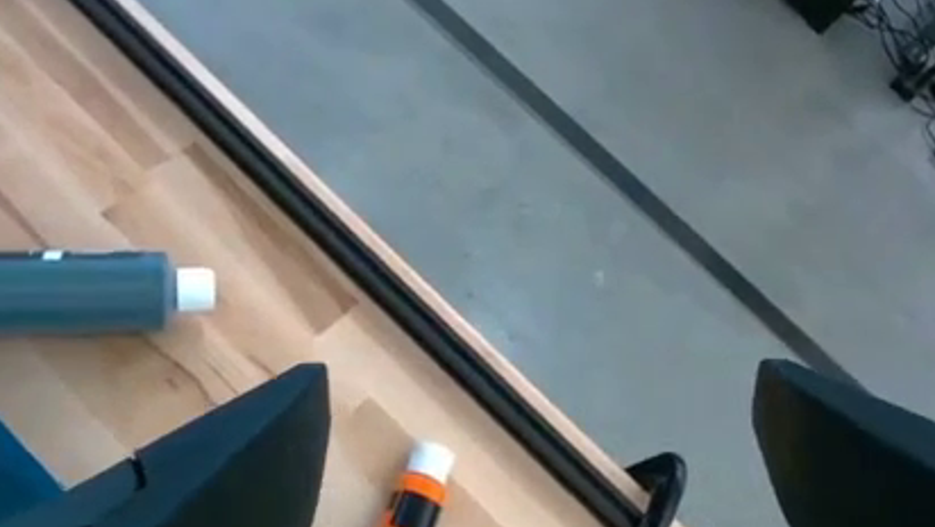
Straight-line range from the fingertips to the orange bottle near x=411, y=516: 369mm.
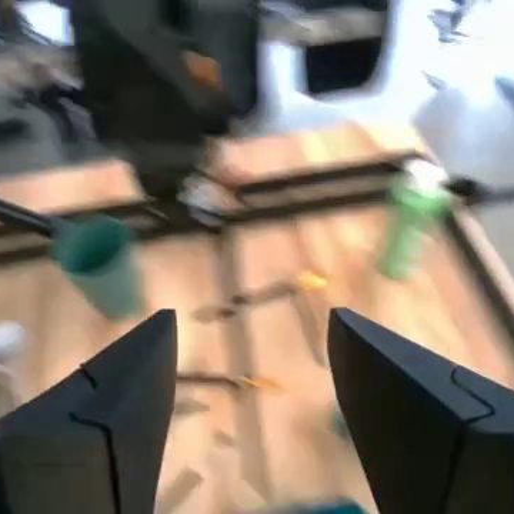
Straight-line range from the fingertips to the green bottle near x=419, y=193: 440mm.
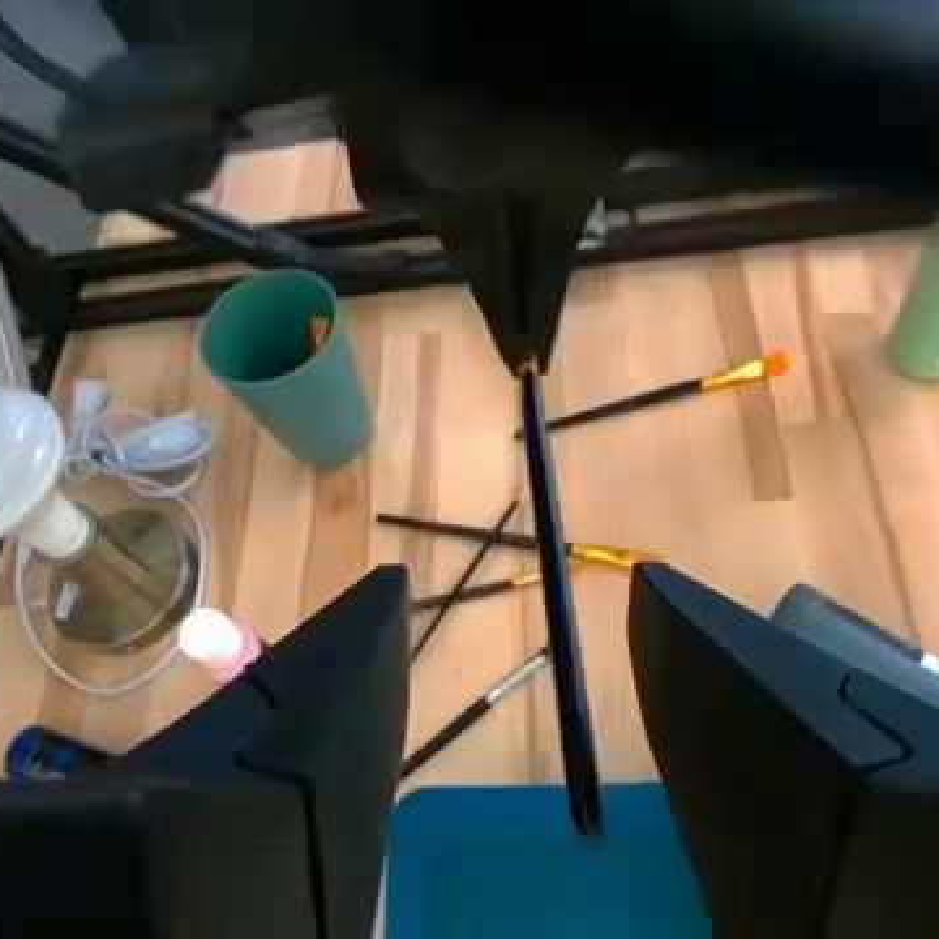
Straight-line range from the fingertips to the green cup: 404mm.
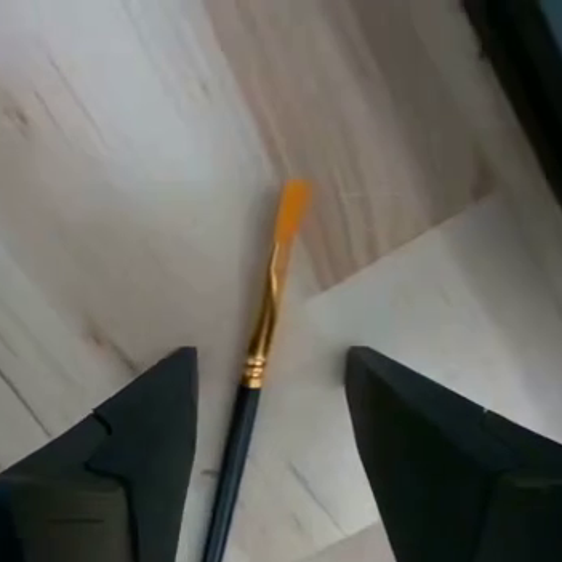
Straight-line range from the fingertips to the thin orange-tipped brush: 34mm.
